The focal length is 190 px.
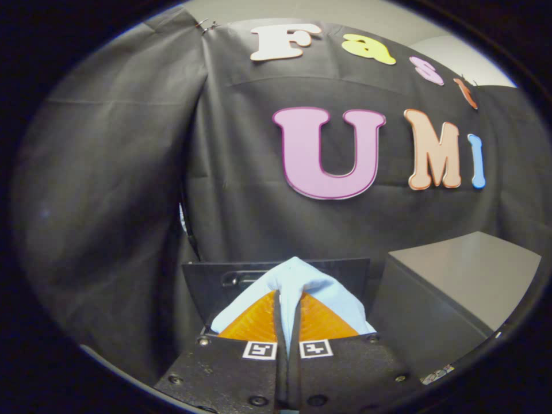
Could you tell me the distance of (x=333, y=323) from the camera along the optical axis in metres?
0.080

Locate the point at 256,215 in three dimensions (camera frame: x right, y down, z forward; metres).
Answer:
(-0.058, 0.030, 0.550)

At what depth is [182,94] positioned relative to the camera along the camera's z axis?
36.8 centimetres

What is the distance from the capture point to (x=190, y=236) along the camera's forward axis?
19.33 inches

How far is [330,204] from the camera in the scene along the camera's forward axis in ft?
1.722

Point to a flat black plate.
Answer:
(223, 373)

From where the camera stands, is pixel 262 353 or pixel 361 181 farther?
pixel 361 181

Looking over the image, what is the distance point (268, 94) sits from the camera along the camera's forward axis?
0.464 meters

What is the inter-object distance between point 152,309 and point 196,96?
24.28 inches

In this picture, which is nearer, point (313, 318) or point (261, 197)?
point (313, 318)

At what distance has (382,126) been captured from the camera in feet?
1.447

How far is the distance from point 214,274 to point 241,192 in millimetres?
300

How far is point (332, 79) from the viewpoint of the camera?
0.427 metres

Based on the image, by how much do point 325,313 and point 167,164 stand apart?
0.427 meters

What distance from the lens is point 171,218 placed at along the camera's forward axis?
0.407m

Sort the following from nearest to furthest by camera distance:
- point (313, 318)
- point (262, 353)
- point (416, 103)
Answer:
point (262, 353) → point (313, 318) → point (416, 103)

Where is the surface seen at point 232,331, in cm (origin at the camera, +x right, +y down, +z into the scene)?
(-2.4, 7.3, 7.5)

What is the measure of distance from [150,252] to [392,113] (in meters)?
0.760
